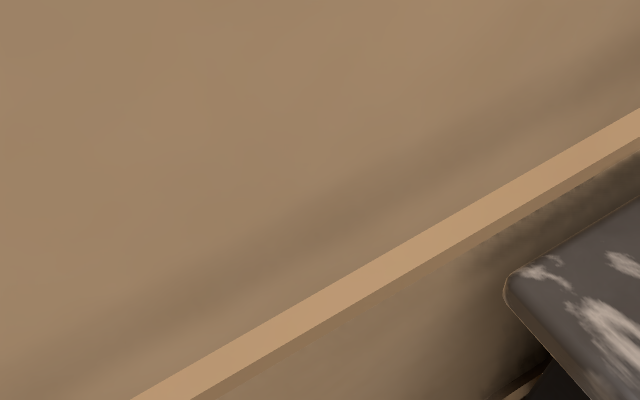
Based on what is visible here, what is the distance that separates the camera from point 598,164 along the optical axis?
0.528ft

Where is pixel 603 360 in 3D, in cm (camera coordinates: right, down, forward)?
(17.7, 10.0, 27.7)

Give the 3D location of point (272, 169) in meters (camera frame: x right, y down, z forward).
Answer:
(-0.020, -0.013, 0.186)

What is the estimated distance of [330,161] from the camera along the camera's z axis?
20.0 cm

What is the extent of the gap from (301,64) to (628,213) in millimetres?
300

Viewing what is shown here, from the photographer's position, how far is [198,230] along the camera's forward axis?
0.190 metres

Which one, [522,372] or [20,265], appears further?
[522,372]

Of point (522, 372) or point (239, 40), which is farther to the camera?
point (522, 372)

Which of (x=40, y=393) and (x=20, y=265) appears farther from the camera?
(x=40, y=393)

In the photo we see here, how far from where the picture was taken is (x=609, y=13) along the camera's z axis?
0.731ft

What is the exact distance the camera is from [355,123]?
19.1 cm

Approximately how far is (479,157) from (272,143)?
13.8 centimetres

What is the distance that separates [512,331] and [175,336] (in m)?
0.515

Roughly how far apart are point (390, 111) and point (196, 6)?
9.7cm

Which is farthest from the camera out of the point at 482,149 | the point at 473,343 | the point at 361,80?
the point at 473,343

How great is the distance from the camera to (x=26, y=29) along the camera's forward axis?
0.369ft

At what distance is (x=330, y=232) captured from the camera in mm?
238

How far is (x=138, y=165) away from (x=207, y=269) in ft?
0.238

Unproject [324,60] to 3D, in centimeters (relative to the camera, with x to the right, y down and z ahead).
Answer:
(0.2, -5.1, 16.1)

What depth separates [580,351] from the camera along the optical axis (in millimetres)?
284

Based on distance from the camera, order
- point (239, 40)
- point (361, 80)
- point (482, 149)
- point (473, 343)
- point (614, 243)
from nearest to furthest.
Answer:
point (239, 40)
point (361, 80)
point (482, 149)
point (614, 243)
point (473, 343)

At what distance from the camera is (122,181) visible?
15.6 cm

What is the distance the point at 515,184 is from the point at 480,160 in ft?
0.347
